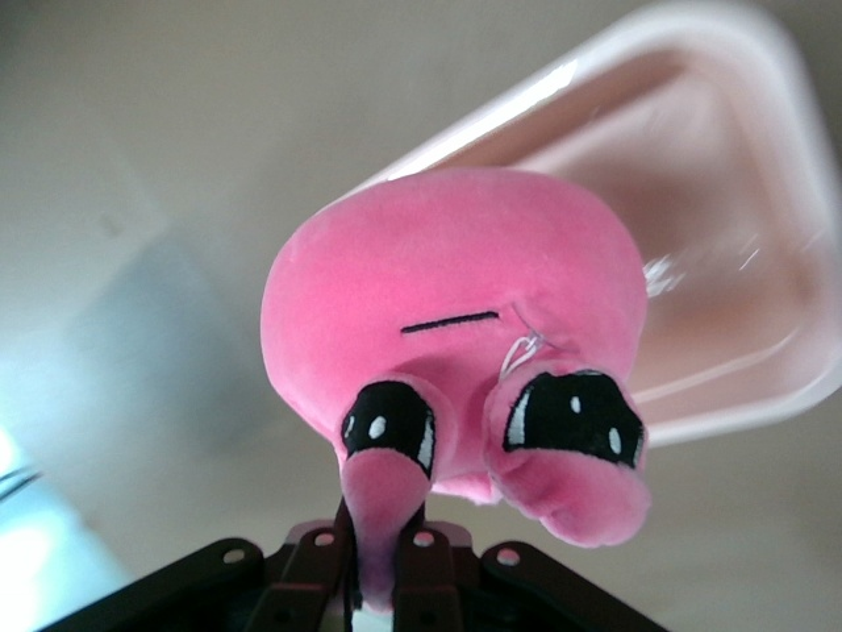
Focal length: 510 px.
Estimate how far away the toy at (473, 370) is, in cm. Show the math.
Physical size ≈ 13.7 cm
Endpoints: (304, 419), (642, 322)
Size in pixels = √((642 - 304)² + (419 - 322)²) = 352 px
Distance = focal length × physical size / size in pixels = 510 × 13.7 / 352 = 19.8 cm
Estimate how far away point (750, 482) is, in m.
0.475
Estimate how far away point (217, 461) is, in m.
0.799
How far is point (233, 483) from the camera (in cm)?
81.0
